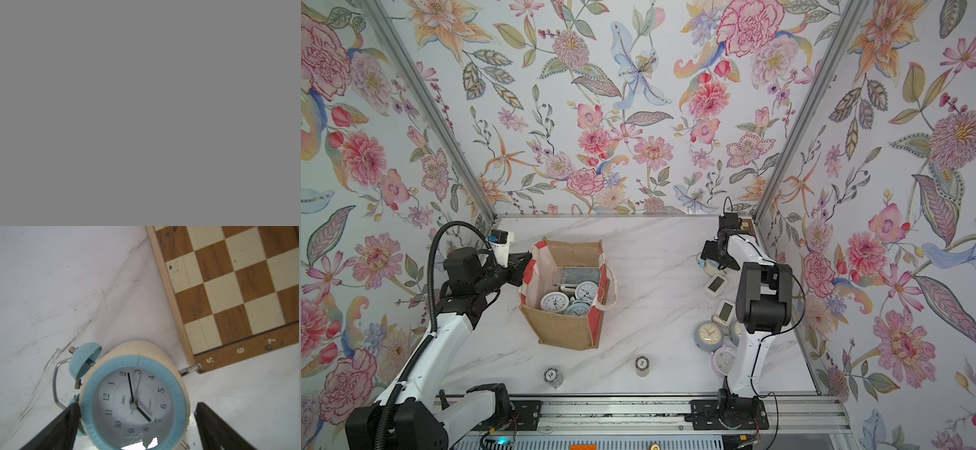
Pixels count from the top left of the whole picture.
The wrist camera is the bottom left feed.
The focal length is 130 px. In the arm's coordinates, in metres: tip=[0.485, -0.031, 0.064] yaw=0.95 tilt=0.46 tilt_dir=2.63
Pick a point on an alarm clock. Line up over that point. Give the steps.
Alarm clock: at (135, 402)
Going straight down, the gripper lands at: (138, 406)
Offset right in the image ≈ -0.003 m
Offset up in the image ≈ 0.003 m
Image right, in the arm's axes = (cos(yaw), sin(yaw)) = (cos(0.95), sin(0.95)) = (0.582, 0.813)
Image up, in the arm's axes = (-sin(yaw), cos(yaw)) = (-0.813, 0.582)
Move = offset right × image right + offset up × image up = -0.003 × (0.582, 0.813) + 0.003 × (-0.813, 0.582) = (-0.004, -0.001) m
New position = tip + move = (0.485, -0.031) + (-0.004, -0.001) = (0.481, -0.032) m
Length of the move = √((-0.004)² + (-0.001)²) = 0.004 m
Lined up before the move (within 0.02 m)? 0.004 < 0.02, so yes
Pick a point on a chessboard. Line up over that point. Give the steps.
Chessboard: at (237, 286)
Going straight down, the gripper lands at: (138, 406)
Offset right in the image ≈ 0.085 m
Offset up in the image ≈ 0.091 m
Image right, in the arm's axes = (cos(yaw), sin(yaw)) = (cos(0.95), sin(0.95)) = (0.582, 0.813)
Image up, in the arm's axes = (-sin(yaw), cos(yaw)) = (-0.813, 0.582)
Move = offset right × image right + offset up × image up = 0.085 × (0.582, 0.813) + 0.091 × (-0.813, 0.582) = (-0.025, 0.122) m
New position = tip + move = (0.485, -0.031) + (-0.025, 0.122) = (0.460, 0.091) m
Length of the move = √((-0.025)² + 0.122²) = 0.125 m
Lined up before the move (within 0.02 m)? 0.125 ≥ 0.02, so no
